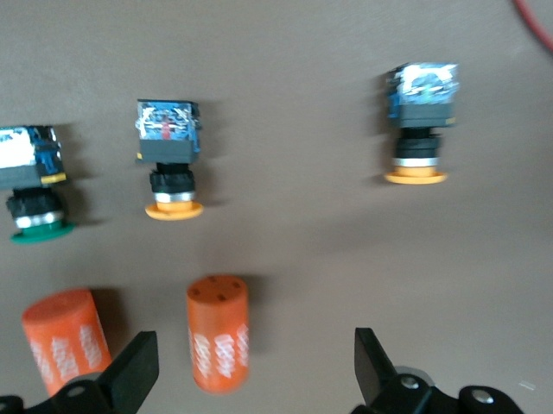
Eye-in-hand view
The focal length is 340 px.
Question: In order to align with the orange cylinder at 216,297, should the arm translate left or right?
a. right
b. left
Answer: b

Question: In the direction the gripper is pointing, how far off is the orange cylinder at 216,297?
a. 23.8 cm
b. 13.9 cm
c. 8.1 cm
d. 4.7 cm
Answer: c

